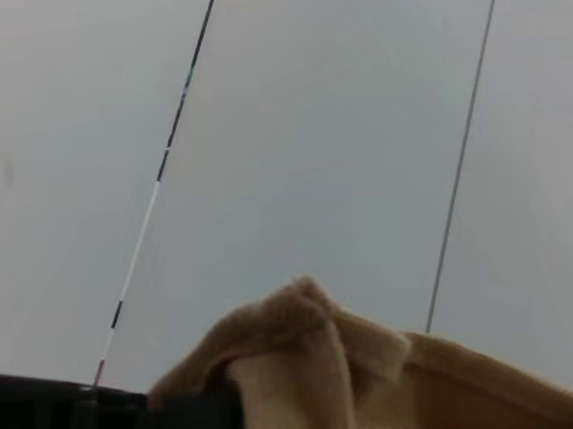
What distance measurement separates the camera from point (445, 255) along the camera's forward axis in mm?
652

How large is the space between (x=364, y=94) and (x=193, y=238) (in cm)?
21.8

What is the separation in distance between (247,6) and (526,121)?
1.205 feet

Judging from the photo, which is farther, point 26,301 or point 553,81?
point 26,301

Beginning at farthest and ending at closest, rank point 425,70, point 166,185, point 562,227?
point 166,185
point 425,70
point 562,227

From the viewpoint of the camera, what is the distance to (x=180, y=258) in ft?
2.76

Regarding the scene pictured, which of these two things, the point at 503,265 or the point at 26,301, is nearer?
the point at 503,265

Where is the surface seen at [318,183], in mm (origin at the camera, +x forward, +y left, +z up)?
(758, -28, 28)

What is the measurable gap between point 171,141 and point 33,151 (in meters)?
0.14

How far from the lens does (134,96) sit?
35.47 inches

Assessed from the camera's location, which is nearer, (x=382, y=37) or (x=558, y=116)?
(x=558, y=116)

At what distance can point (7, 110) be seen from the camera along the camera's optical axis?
0.82m

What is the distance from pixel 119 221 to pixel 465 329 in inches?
16.07

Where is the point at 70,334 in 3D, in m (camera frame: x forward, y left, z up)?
(0.854, 0.207, -0.116)

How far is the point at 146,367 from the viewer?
0.82m

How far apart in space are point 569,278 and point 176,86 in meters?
0.50

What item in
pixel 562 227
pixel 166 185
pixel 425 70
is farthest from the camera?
pixel 166 185

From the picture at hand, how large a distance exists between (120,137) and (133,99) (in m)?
0.04

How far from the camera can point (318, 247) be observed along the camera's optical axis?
732 mm

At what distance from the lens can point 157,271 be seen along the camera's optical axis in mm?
856

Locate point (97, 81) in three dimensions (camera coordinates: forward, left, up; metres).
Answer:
(0.874, 0.185, 0.131)

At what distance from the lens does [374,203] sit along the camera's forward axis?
2.335 ft

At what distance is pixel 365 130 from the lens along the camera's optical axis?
747 mm
